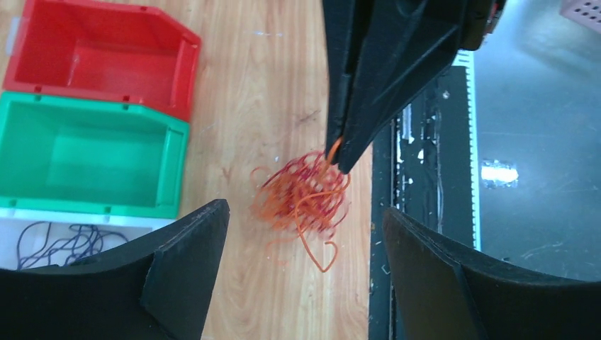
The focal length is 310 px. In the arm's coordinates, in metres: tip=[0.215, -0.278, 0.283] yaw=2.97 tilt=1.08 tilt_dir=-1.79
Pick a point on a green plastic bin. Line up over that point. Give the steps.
Green plastic bin: at (93, 154)
Going straight down, the gripper lands at: (285, 226)
Gap right in the picture ≈ -0.253 m
Gap up in the picture ≈ 0.085 m
Picture right, in the arm's axes = (cos(yaw), sin(yaw)) = (cos(2.97), sin(2.97)) = (-0.985, 0.171)
Picture up, in the arm's axes = (-sin(yaw), cos(yaw)) = (-0.171, -0.985)
Move = gap right × picture right + gap up × picture up = -0.253 × (-0.985, 0.171) + 0.085 × (-0.171, -0.985) = (0.235, -0.127) m
Goal = tip + move = (0.215, -0.278) + (0.235, -0.127) = (0.450, -0.405) m
Length of the move = √(0.235² + (-0.127)²) = 0.267 m
Lined up before the move (within 0.02 m)? 0.267 ≥ 0.02, so no
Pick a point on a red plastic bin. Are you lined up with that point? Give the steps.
Red plastic bin: at (100, 51)
Going straight down, the gripper lands at: (285, 226)
Gap right in the picture ≈ -0.262 m
Gap up in the picture ≈ 0.229 m
Picture right, in the arm's axes = (cos(yaw), sin(yaw)) = (cos(2.97), sin(2.97)) = (-0.985, 0.171)
Picture up, in the arm's axes = (-sin(yaw), cos(yaw)) = (-0.171, -0.985)
Move = gap right × picture right + gap up × picture up = -0.262 × (-0.985, 0.171) + 0.229 × (-0.171, -0.985) = (0.219, -0.270) m
Goal = tip + move = (0.215, -0.278) + (0.219, -0.270) = (0.434, -0.548) m
Length of the move = √(0.219² + (-0.270)²) = 0.348 m
Lined up (within 0.02 m)? 0.348 ≥ 0.02, so no
